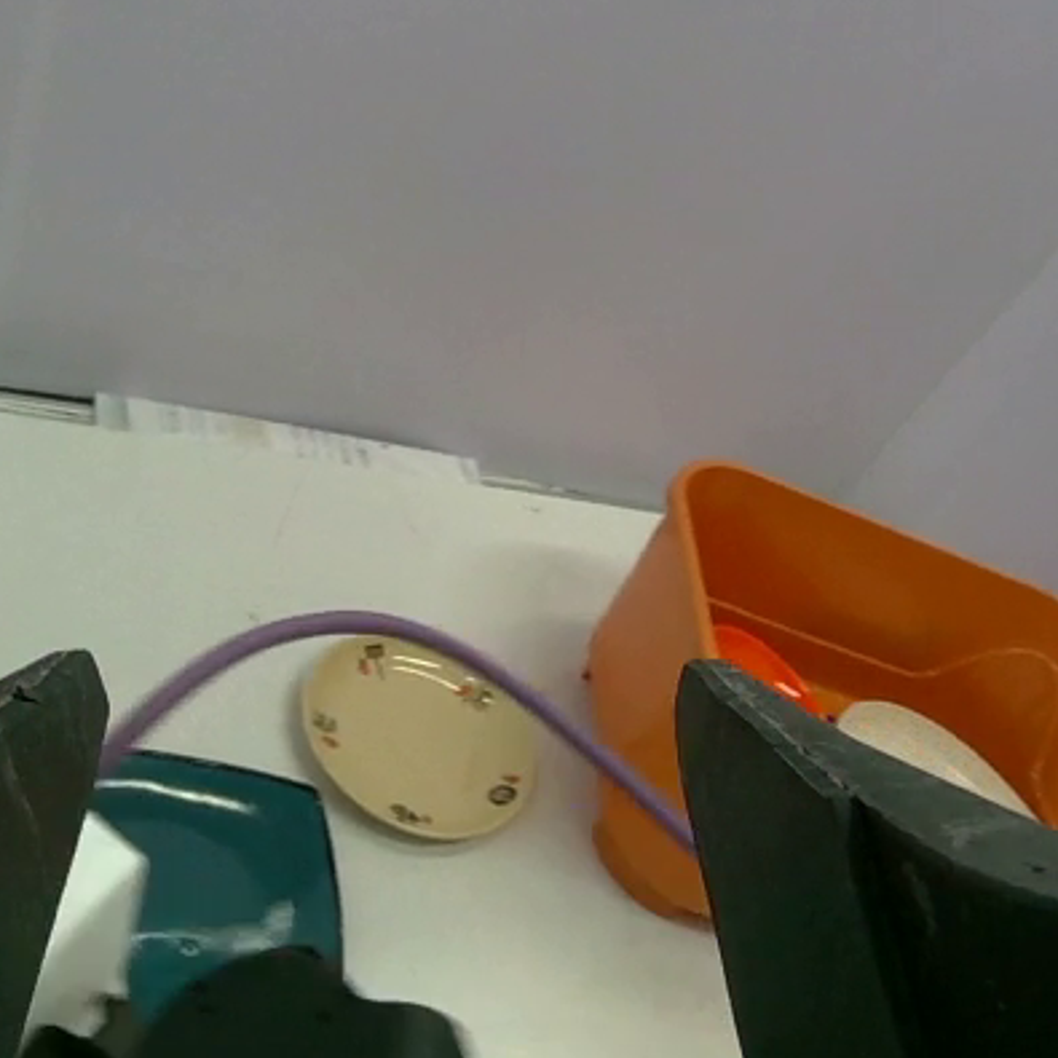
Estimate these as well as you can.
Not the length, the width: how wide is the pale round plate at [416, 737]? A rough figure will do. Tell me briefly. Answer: roughly 15 centimeters
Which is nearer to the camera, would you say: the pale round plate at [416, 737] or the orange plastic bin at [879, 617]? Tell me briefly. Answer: It's the pale round plate.
